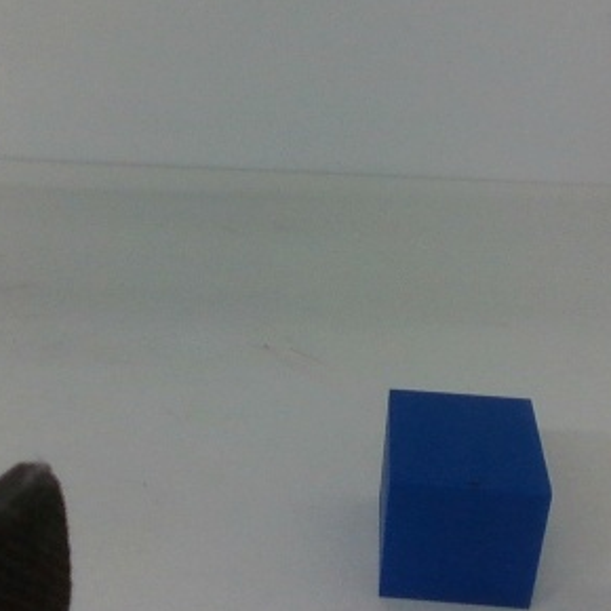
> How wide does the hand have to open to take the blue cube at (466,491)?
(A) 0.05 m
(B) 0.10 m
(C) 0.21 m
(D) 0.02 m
A
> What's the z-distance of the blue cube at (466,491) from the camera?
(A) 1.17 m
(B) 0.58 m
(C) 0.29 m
C
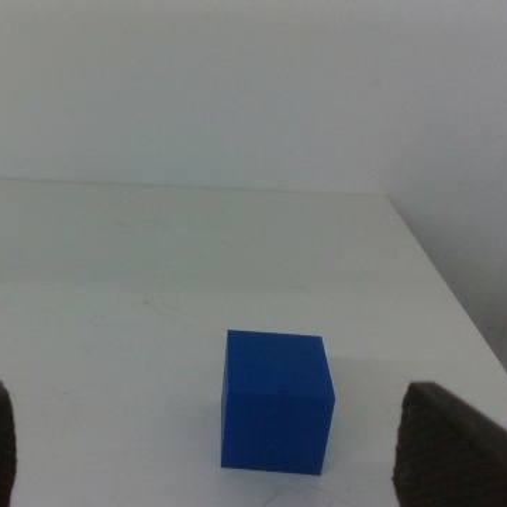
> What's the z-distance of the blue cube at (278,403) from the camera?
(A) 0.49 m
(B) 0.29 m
B
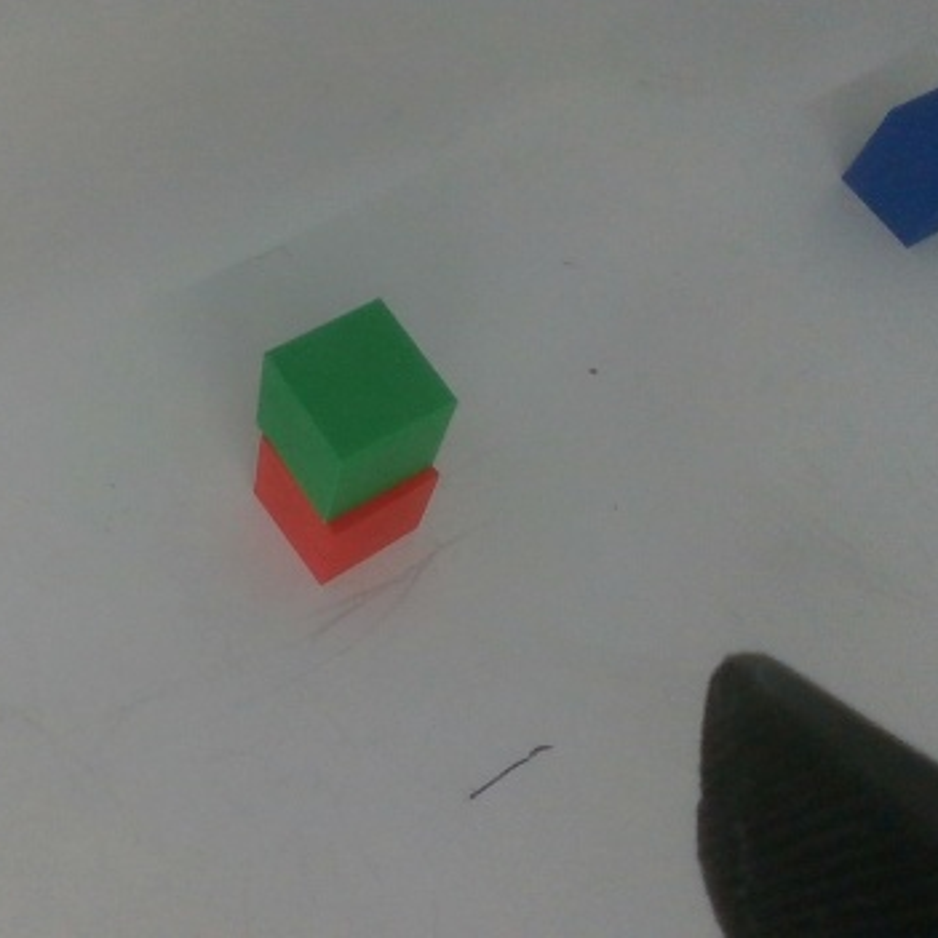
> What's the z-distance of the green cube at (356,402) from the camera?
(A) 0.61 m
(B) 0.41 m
B
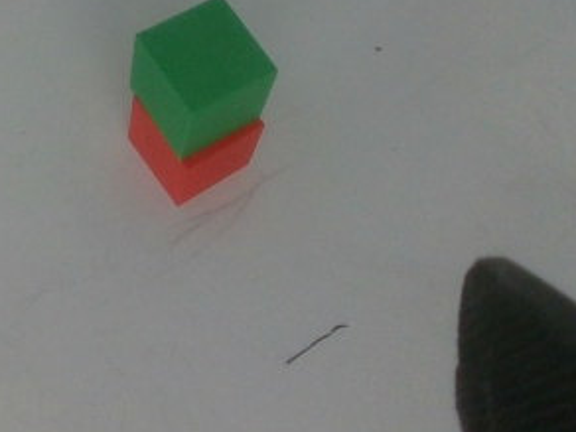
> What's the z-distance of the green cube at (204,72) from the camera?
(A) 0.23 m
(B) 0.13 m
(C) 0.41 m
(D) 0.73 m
C
